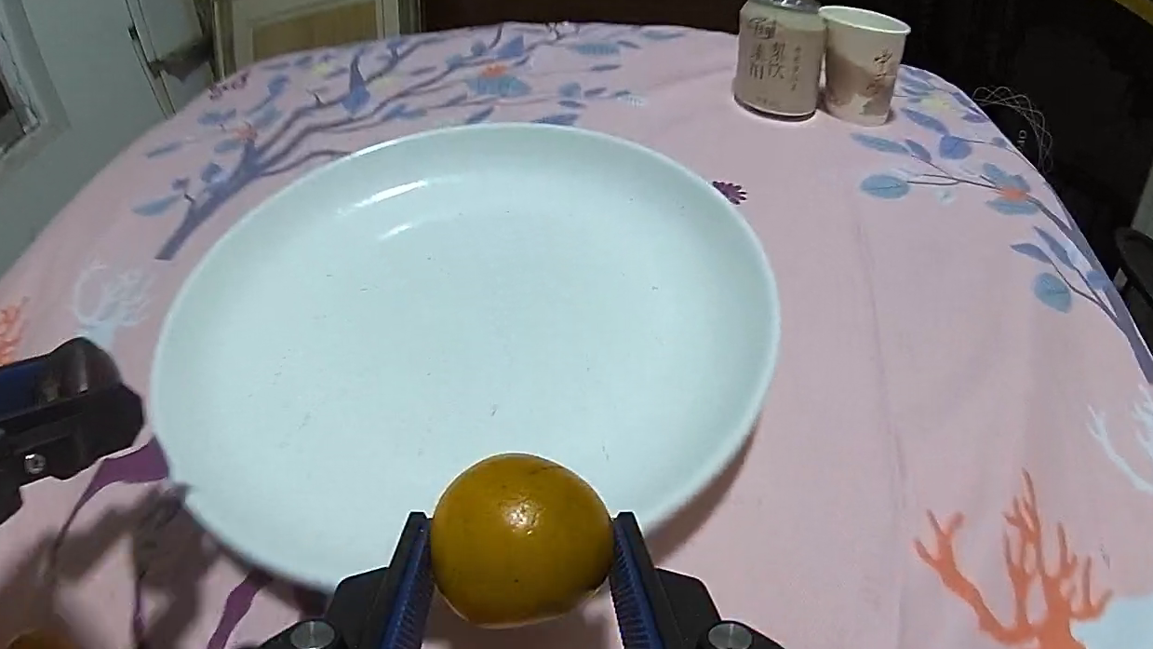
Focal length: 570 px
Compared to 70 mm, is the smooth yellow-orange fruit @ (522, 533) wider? no
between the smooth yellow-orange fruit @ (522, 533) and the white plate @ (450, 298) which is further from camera the white plate
